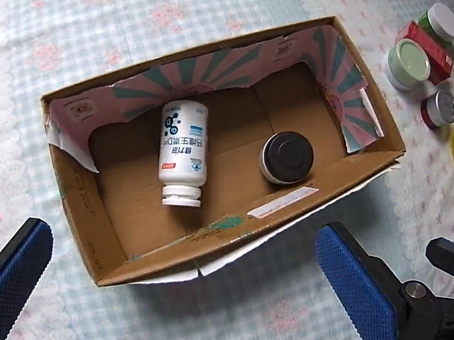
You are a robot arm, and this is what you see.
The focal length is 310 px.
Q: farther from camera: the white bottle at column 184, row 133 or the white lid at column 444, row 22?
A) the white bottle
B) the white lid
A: B) the white lid
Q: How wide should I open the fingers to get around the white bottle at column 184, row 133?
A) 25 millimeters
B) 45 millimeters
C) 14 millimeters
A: B) 45 millimeters
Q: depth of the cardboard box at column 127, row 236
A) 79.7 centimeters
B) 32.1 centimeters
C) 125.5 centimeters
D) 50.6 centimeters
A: B) 32.1 centimeters
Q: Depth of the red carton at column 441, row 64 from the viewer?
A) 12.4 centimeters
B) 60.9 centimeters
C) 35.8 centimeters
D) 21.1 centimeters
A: C) 35.8 centimeters
